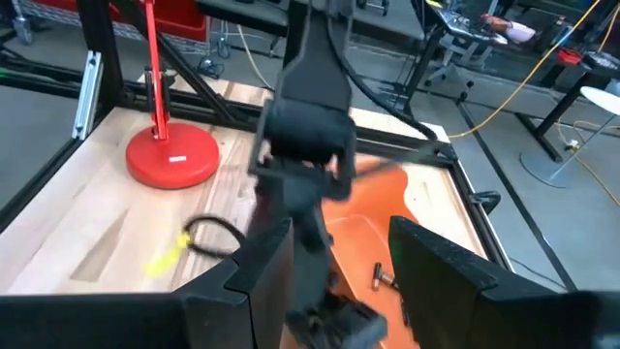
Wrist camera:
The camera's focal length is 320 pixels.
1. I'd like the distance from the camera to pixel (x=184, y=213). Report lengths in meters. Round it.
Around 0.47 m.
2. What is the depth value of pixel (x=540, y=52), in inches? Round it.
Around 84 in.
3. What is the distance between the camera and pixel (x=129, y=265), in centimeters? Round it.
Around 40 cm.
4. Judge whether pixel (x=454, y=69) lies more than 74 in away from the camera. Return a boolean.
True
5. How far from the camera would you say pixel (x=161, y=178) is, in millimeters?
Around 481 mm.
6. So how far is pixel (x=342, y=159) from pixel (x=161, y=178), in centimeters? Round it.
Around 35 cm.
